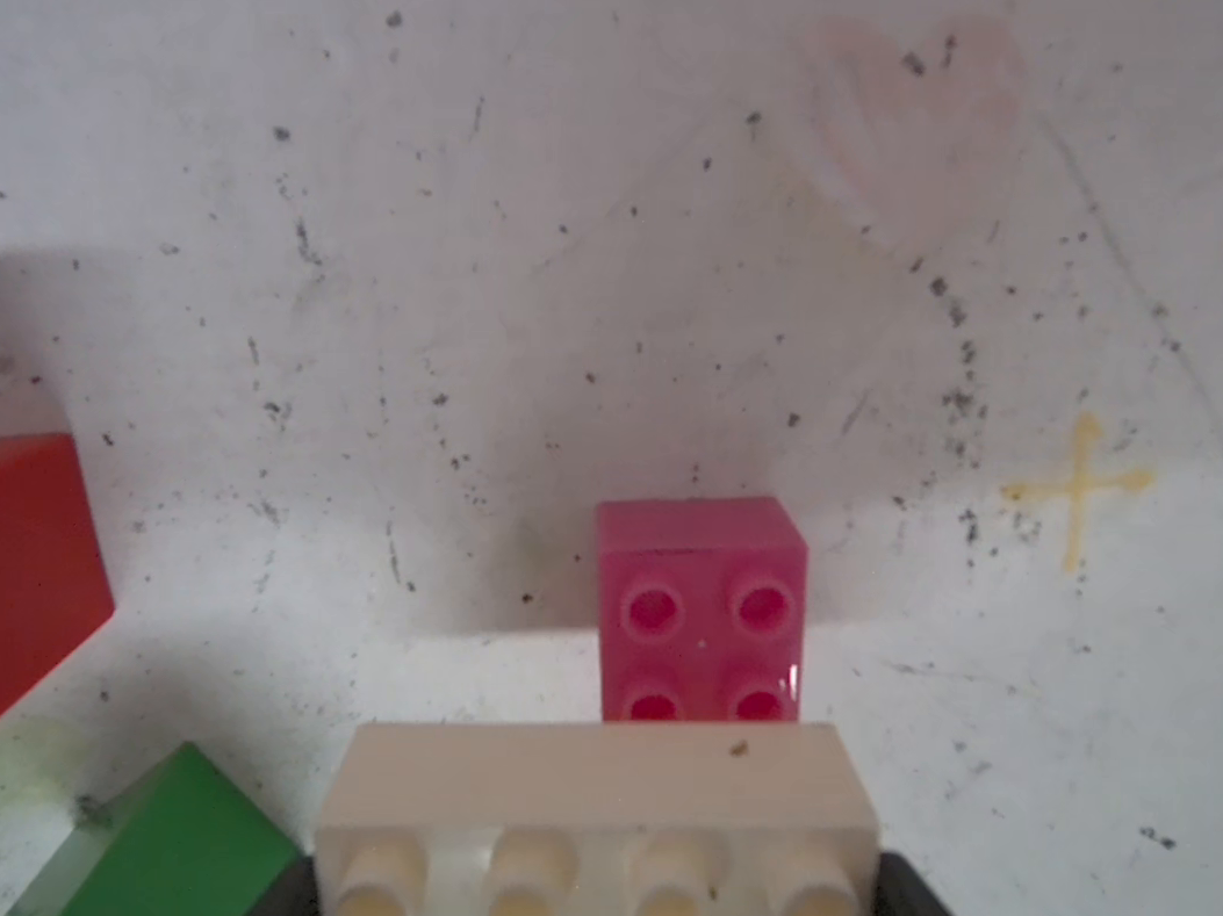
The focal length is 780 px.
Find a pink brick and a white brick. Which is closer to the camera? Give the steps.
Pink brick: at (699, 601), depth ≈ 11.6 cm
White brick: at (596, 904), depth ≈ 8.7 cm
Comparison: 8.7 < 11.6
Closer: white brick
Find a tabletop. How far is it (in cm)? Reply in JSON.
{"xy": [591, 79], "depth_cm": 11.6}
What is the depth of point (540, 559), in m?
0.137
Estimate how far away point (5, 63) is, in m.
0.115
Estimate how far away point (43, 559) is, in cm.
12.2
